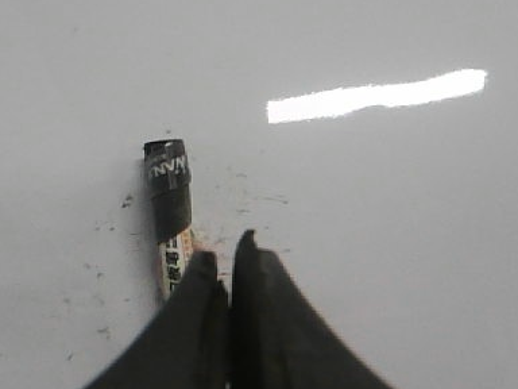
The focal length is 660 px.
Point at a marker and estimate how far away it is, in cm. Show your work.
Pixel: (165, 160)
Edge pixels: (154, 220), (190, 216)
Size in pixels = √((190 - 154)² + (220 - 216)²) = 36 px
Real size ≈ 1.7 cm
Distance from the camera = focal length · real size / size in pixels = 660 · 1.7 / 36 = 31.2 cm
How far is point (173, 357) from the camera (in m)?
0.082
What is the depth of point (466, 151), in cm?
33.7
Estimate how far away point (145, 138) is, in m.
0.332
